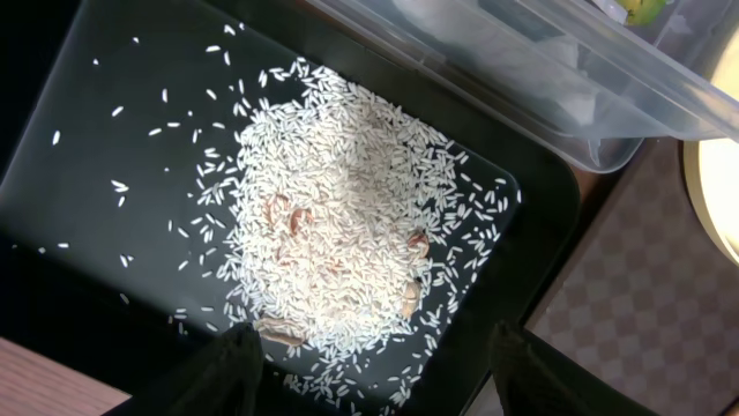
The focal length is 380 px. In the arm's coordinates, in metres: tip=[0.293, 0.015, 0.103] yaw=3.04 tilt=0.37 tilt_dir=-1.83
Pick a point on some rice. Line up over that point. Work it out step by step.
Rice: at (336, 220)
Spot straight below the gripper: (358, 253)
Error right in the image: about -0.012 m
Error up in the image: about 0.018 m
Image right, in the arm's axes = (cos(yaw), sin(yaw)) = (cos(3.04), sin(3.04)) = (-0.995, 0.101)
Image up, in the arm's axes = (-sin(yaw), cos(yaw)) = (-0.101, -0.995)
Move = error right * image right + error up * image up = -0.012 * (-0.995, 0.101) + 0.018 * (-0.101, -0.995) = (0.010, -0.019) m
New position = tip + move = (0.293, 0.015) + (0.010, -0.019) = (0.303, -0.004) m
Distance to move = sqrt(0.010^2 + (-0.019)^2) = 0.021 m
Lined up already (within 0.02 m)? 0.021 >= 0.02, so no
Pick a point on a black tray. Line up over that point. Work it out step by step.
Black tray: at (116, 266)
Spot straight below the gripper: (358, 253)
Error right in the image: about -0.131 m
Error up in the image: about -0.008 m
Image right, in the arm's axes = (cos(yaw), sin(yaw)) = (cos(3.04), sin(3.04)) = (-0.995, 0.101)
Image up, in the arm's axes = (-sin(yaw), cos(yaw)) = (-0.101, -0.995)
Move = error right * image right + error up * image up = -0.131 * (-0.995, 0.101) + (-0.008) * (-0.101, -0.995) = (0.131, -0.005) m
New position = tip + move = (0.293, 0.015) + (0.131, -0.005) = (0.424, 0.010) m
Distance to move = sqrt(0.131^2 + (-0.005)^2) = 0.131 m
Lined up already (within 0.02 m)? 0.131 >= 0.02, so no
